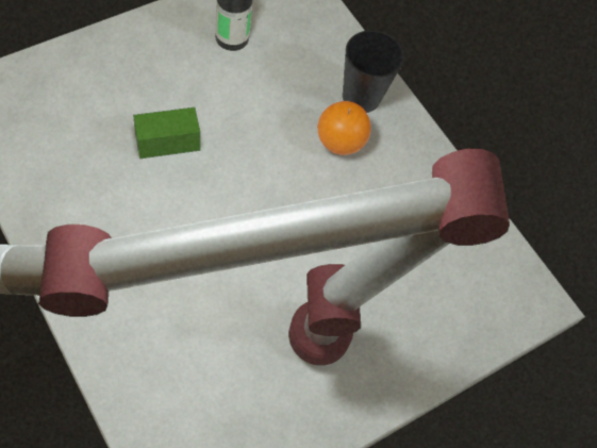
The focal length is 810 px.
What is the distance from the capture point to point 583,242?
229.5cm

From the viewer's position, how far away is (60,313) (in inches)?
29.33

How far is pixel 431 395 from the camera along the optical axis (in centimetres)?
104.2

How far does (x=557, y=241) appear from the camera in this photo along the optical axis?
7.501ft

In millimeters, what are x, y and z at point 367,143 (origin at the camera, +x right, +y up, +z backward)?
(102, 120, -1212)

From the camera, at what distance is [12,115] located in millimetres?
1164

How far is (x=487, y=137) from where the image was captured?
7.954 feet

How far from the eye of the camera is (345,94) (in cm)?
122.0

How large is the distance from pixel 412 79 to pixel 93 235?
6.212ft

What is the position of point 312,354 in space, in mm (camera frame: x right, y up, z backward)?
(17, -163, -1014)

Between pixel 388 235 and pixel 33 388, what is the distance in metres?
1.442

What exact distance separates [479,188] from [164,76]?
2.148ft

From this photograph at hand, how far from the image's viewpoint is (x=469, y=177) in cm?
72.0

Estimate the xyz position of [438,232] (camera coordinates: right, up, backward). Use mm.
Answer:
(127, -8, -739)

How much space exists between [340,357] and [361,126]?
32.8 centimetres

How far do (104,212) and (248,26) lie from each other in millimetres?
362

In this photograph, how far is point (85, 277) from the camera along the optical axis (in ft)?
2.338
